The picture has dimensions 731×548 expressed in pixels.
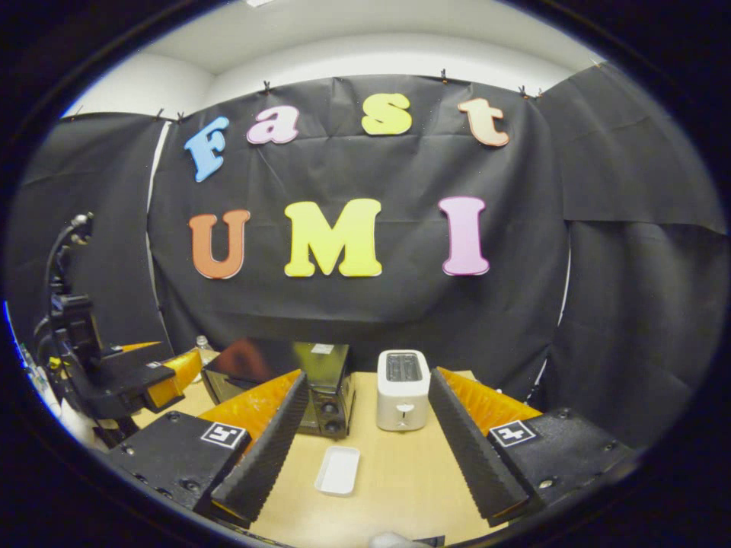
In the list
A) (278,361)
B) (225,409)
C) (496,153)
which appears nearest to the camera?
(225,409)

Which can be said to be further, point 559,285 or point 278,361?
point 559,285

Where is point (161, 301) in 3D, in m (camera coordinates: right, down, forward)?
(-0.949, 0.139, 0.830)

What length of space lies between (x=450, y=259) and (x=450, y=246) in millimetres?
51

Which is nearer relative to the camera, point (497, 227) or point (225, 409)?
point (225, 409)

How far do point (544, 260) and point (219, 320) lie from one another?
4.299 ft

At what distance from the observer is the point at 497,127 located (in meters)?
0.705

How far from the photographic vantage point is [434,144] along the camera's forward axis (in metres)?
0.752

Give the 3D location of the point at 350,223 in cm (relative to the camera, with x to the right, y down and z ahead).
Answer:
(-5.0, -19.6, 81.6)

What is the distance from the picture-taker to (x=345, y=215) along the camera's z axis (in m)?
0.816

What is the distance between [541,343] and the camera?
2.517ft

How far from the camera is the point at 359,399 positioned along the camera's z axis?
621 millimetres

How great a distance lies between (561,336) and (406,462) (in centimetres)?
80.1

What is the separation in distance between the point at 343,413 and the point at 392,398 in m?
0.113

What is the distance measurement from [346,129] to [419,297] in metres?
0.757

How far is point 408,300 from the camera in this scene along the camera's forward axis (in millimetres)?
792

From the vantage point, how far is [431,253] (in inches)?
30.50

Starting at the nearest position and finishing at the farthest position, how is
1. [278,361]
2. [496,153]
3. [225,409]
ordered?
1. [225,409]
2. [278,361]
3. [496,153]

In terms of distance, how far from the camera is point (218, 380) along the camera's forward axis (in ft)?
1.448

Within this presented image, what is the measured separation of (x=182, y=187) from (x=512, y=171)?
133.1 centimetres

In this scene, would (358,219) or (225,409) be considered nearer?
(225,409)

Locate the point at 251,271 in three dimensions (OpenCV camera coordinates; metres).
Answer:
(-0.429, -0.013, 0.850)

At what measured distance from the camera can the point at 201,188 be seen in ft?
2.615
